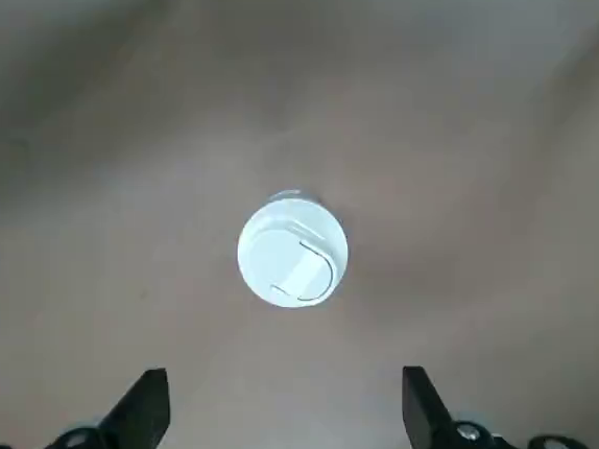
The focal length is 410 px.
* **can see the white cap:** True
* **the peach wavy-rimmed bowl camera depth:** No peach wavy-rimmed bowl in view
